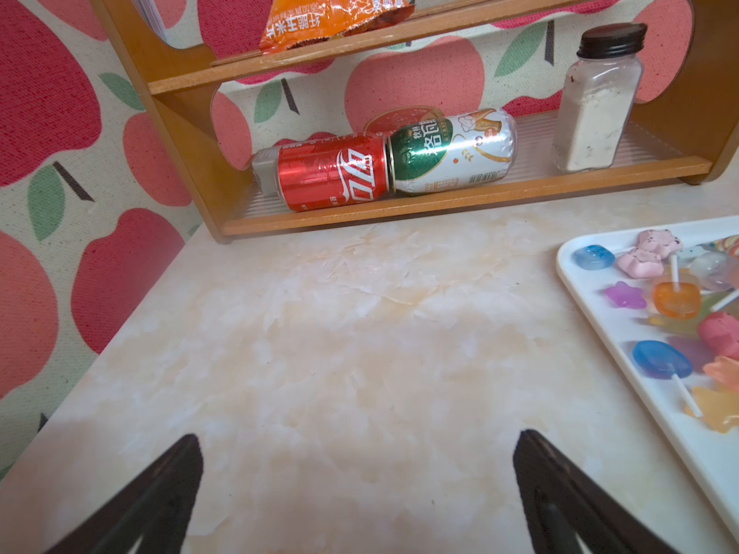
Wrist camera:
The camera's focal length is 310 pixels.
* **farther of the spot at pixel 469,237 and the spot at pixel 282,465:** the spot at pixel 469,237
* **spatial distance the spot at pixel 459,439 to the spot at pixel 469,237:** 17.9 centimetres
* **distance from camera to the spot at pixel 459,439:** 17.1 centimetres
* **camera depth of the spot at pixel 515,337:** 21.2 centimetres
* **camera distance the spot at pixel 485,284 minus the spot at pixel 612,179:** -4.0 centimetres
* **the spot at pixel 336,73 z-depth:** 41.2 centimetres
